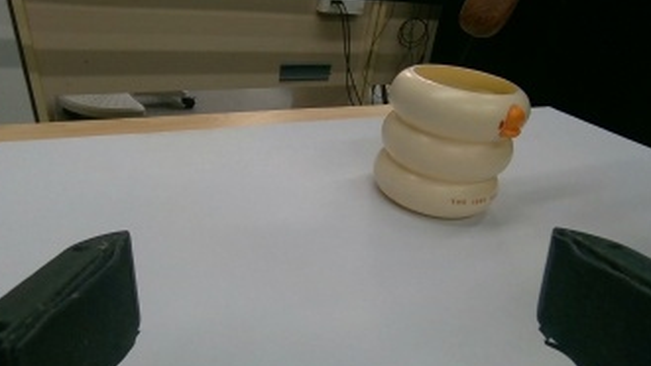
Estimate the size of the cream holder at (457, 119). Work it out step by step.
True size ≈ 12.6 cm
Edges: (431, 215), (468, 68)
Size in pixels = √((468 − 431)² + (215 − 68)²) = 152 px
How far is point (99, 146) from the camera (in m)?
0.375
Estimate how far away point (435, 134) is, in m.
0.303
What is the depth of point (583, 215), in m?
0.368
